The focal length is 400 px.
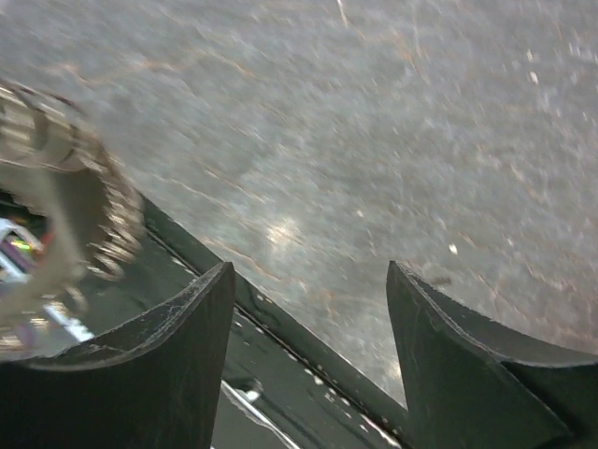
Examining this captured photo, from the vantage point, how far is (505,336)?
0.266 feet

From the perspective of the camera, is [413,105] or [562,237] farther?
[413,105]

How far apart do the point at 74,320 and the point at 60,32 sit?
357 millimetres

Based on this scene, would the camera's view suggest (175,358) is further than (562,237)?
No

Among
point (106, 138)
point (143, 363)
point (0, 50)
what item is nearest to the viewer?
point (143, 363)

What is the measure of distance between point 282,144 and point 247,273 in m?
0.143

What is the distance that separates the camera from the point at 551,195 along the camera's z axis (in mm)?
386

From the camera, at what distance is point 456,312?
0.095 m

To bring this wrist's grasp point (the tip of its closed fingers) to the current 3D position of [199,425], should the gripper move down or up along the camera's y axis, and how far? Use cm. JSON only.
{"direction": "down", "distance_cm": 3.2}

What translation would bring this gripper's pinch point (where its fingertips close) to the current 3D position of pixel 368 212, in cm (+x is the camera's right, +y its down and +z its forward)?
(6.7, -3.0, 26.0)

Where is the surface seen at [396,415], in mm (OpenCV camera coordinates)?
(91, 178, 370)

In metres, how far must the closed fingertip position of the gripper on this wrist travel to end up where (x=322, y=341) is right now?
0.264

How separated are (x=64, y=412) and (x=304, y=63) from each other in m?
0.452

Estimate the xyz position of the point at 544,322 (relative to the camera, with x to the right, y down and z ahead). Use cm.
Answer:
(22.9, 9.1, 36.4)

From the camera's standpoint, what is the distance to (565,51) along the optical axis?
0.412m

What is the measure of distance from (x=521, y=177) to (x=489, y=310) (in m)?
0.137

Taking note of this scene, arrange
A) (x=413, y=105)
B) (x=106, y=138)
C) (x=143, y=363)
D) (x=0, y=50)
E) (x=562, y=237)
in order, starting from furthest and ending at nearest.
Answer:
(x=0, y=50)
(x=106, y=138)
(x=413, y=105)
(x=562, y=237)
(x=143, y=363)

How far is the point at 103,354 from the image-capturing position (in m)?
0.072

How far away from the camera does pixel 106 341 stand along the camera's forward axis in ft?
0.273

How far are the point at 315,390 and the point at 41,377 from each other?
1.211 ft

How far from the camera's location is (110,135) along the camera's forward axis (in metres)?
0.472

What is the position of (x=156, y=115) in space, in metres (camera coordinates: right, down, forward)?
(-0.163, -0.125, 0.468)

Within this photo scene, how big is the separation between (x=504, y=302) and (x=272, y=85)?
13.04 inches

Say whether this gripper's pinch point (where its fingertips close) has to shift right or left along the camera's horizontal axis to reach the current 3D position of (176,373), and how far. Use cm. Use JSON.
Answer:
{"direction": "left", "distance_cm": 2.9}

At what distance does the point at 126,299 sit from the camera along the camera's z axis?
0.425m

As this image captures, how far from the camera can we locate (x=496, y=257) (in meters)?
0.382

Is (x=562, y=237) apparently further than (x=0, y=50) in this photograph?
No
